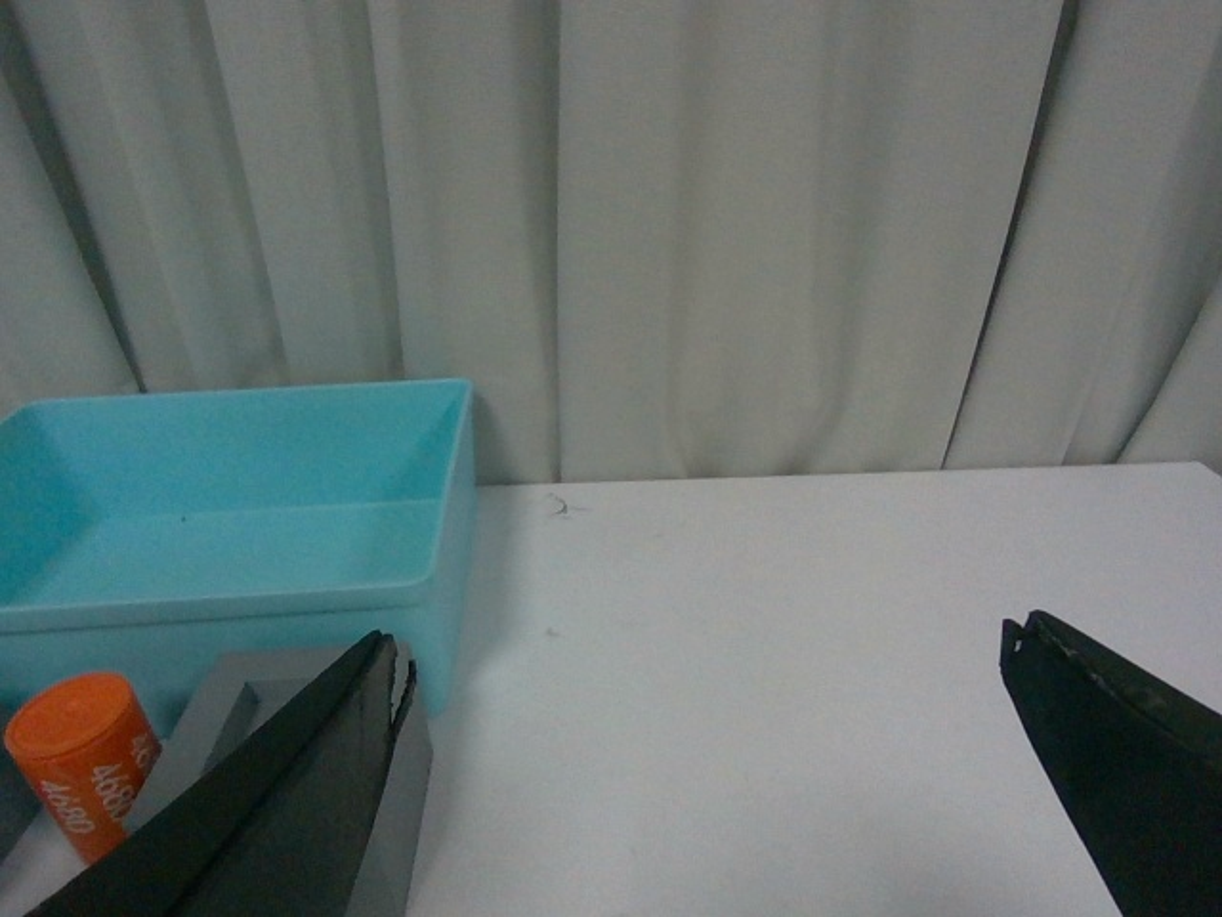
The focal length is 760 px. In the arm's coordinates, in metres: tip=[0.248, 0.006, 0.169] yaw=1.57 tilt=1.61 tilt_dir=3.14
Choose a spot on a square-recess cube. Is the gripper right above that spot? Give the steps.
Square-recess cube: pixel (251, 703)
Where the gripper would land: below the picture
Gap right in the picture ≈ -0.172 m
Gap up in the picture ≈ 0.170 m
Picture right, in the arm's axes = (cos(yaw), sin(yaw)) = (cos(1.57), sin(1.57)) = (0.001, 1.000)
Picture up, in the arm's axes = (-sin(yaw), cos(yaw)) = (-1.000, 0.001)
Move = gap right × picture right + gap up × picture up = -0.172 × (0.001, 1.000) + 0.170 × (-1.000, 0.001) = (-0.170, -0.172) m
New position = tip + move = (0.248, 0.006) + (-0.170, -0.172) = (0.078, -0.166) m
Distance to move = √((-0.170)² + (-0.172)²) = 0.242 m
Lined up (within 0.02 m)? 0.242 ≥ 0.02, so no
